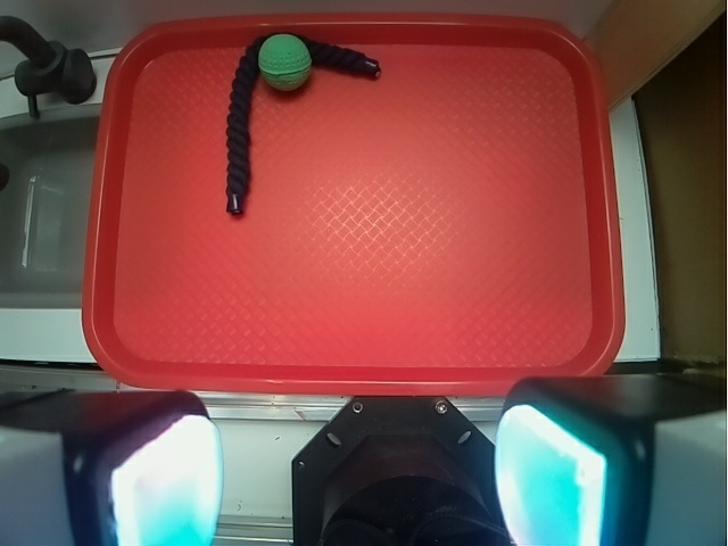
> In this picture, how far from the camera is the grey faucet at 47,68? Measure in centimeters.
Around 29.3 centimeters
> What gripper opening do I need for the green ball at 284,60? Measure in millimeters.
Around 44 millimeters
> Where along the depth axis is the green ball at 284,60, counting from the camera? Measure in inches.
Around 11.8 inches
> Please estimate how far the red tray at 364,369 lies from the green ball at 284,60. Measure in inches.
Around 10.1 inches
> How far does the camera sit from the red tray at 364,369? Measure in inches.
Around 11.5 inches
